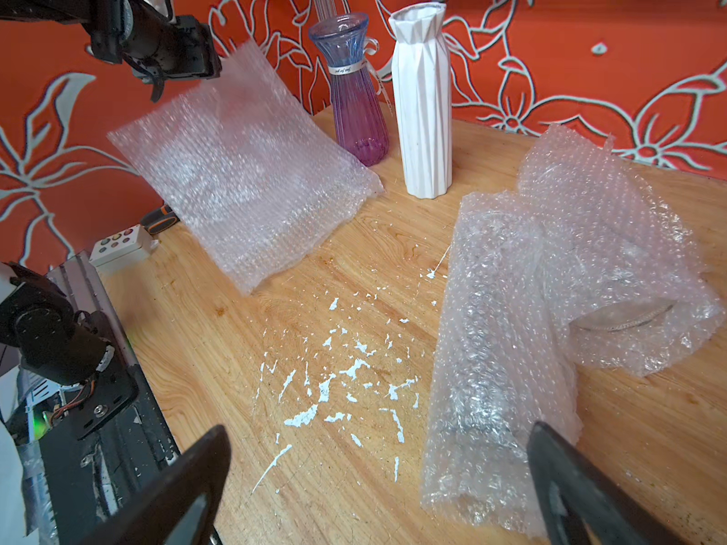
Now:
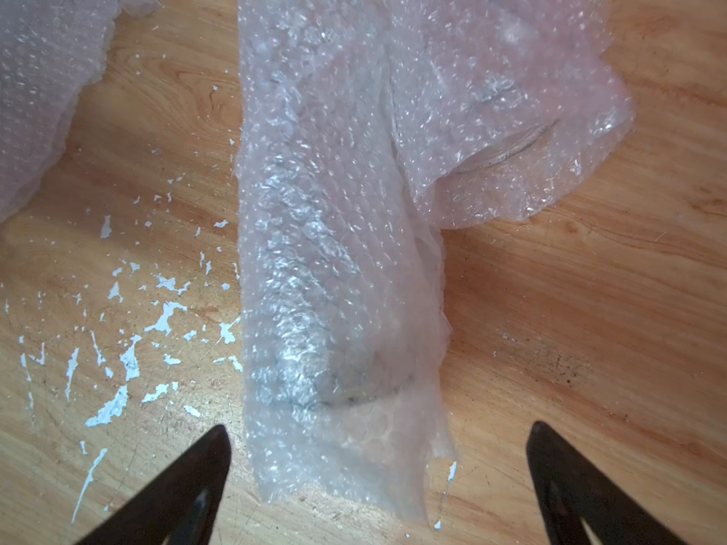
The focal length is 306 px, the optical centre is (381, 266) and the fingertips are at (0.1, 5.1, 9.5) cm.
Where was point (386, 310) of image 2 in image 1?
[540, 393]
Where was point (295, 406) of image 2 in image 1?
[482, 433]
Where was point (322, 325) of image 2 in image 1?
[499, 386]
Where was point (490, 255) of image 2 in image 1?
[612, 400]
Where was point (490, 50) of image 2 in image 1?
[617, 257]
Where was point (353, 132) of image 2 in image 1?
[524, 281]
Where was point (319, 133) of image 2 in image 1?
[508, 276]
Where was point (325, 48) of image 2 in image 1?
[512, 239]
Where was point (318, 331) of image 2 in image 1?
[497, 389]
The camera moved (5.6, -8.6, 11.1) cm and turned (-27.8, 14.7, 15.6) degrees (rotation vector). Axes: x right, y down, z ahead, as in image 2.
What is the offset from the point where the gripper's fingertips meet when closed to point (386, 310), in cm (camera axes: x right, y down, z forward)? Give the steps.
In image 1: (540, 393)
Lens distortion: small, but non-square pixels can throw off triangulation
Estimated depth: about 14.5 cm
Right of the camera: about 0.2 cm
Down from the camera: about 1.9 cm
Offset = (right, down, depth) - fingertips = (0.2, 1.9, 14.5) - (0.1, 5.1, 9.5) = (0.1, -3.2, 5.0) cm
Would the fingertips close on that exact spot? no
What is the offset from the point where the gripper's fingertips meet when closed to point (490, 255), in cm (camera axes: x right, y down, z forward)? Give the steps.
In image 1: (612, 400)
Lens distortion: small, but non-square pixels can throw off triangulation
Estimated depth: about 24.1 cm
Right of the camera = (x - centre x) * depth / focal length = (490 - 381) * 24.1 / 306 = 8.6 cm
Down from the camera = (y - centre y) * depth / focal length = (255 - 266) * 24.1 / 306 = -0.9 cm
Offset = (right, down, depth) - fingertips = (8.6, -0.9, 24.1) - (0.1, 5.1, 9.5) = (8.5, -6.0, 14.6) cm
Would the fingertips close on that exact spot? no
